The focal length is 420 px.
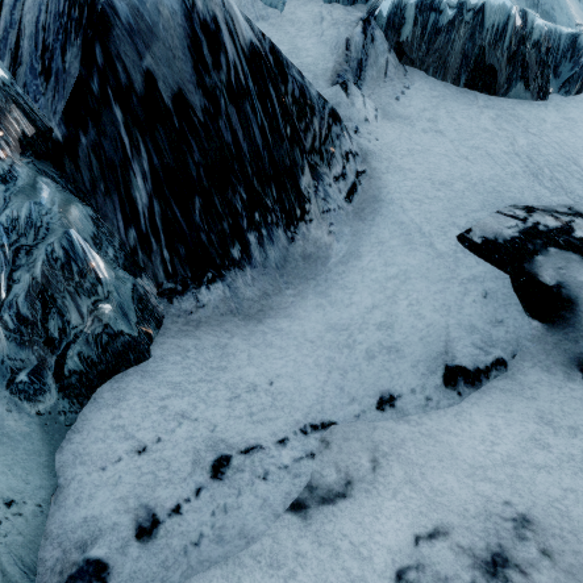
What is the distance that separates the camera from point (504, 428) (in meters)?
3.51

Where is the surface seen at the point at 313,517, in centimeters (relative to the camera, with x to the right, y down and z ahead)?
(19, 169, 316)

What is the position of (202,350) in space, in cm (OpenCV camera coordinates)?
(-80, 55, 403)

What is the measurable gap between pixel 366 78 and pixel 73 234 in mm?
5710

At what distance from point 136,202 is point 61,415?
1.83 m

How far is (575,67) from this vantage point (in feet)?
24.7

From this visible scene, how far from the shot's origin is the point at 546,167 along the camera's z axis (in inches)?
246

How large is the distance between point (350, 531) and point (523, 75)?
797 cm

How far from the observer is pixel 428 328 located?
4242 millimetres

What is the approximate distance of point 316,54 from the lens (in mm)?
7049

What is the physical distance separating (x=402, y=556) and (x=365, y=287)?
2571mm

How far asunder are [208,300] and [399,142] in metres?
3.77

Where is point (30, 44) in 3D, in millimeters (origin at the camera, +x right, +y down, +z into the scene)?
(-2402, -2319, 4255)

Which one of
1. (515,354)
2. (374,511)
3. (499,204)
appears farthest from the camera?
(499,204)

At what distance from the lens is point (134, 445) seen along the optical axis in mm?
3402

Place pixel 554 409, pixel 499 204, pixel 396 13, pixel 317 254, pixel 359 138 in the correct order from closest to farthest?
1. pixel 554 409
2. pixel 317 254
3. pixel 499 204
4. pixel 359 138
5. pixel 396 13

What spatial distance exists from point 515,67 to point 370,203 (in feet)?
14.8

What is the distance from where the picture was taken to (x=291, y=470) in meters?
3.41

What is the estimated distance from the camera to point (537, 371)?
3846 millimetres

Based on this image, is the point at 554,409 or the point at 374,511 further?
the point at 554,409

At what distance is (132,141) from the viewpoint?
3.72 m

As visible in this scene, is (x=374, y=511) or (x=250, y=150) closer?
(x=374, y=511)

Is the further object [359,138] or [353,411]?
[359,138]
